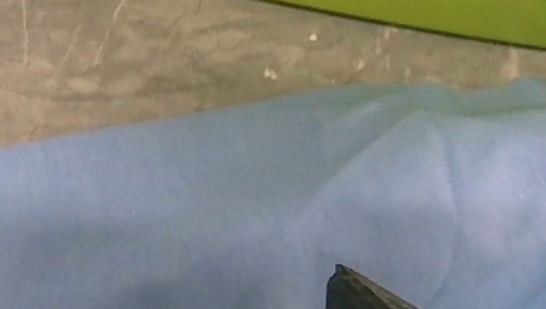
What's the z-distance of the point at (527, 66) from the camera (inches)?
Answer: 9.8 in
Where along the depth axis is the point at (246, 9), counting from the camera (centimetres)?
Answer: 23.4 cm
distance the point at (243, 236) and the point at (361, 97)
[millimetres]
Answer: 67 mm
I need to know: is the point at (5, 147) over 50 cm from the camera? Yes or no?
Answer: No
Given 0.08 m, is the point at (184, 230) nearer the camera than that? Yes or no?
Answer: No
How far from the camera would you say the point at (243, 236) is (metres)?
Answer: 0.196 m
